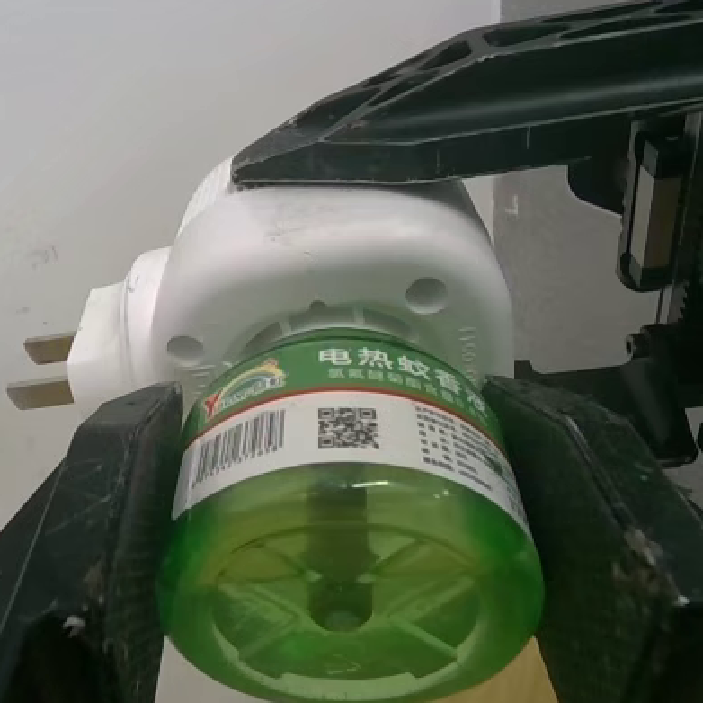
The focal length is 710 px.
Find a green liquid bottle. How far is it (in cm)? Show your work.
Location: (353, 561)
Edges: (175, 504), (530, 534)
Size in pixels = √((530 - 175)² + (534 - 504)²) = 356 px
Actual size ≈ 3.7 cm
Distance from the camera = focal length × actual size / size in pixels = 710 × 3.7 / 356 = 7.4 cm
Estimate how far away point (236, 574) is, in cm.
7.2
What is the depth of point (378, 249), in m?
0.090
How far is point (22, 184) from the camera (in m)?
0.295
